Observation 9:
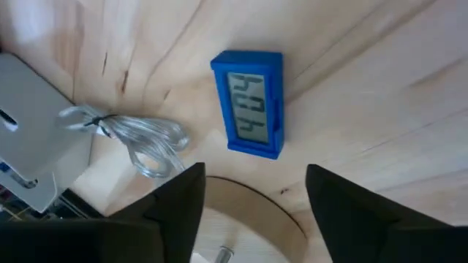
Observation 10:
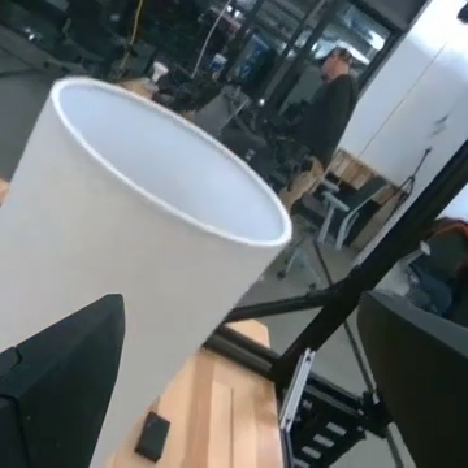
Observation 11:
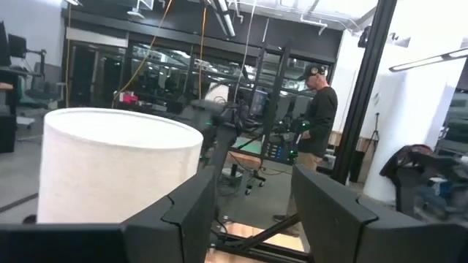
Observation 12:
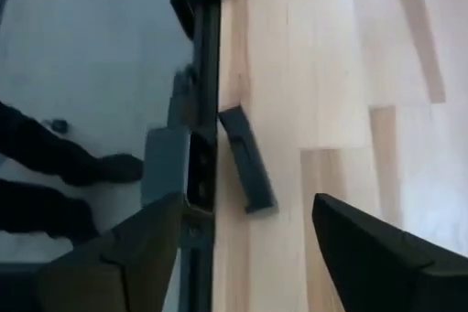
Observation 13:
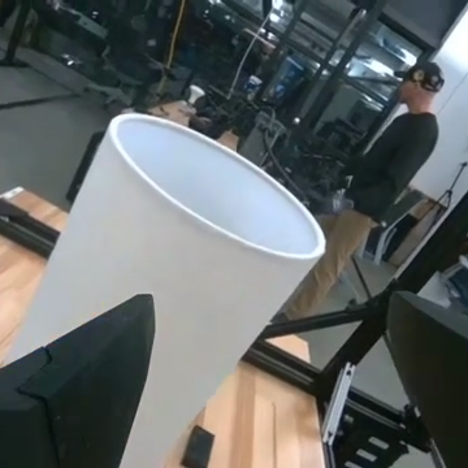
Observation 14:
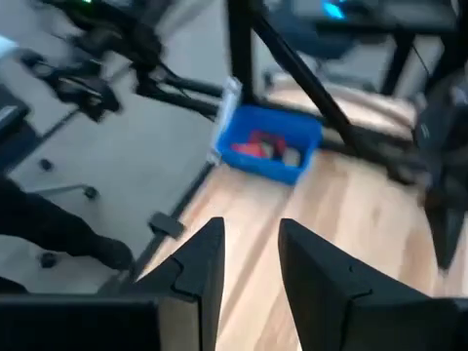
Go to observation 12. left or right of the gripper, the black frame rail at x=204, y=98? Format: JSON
{"result": "left"}
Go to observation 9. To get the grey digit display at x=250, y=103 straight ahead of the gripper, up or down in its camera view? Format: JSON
{"result": "up"}
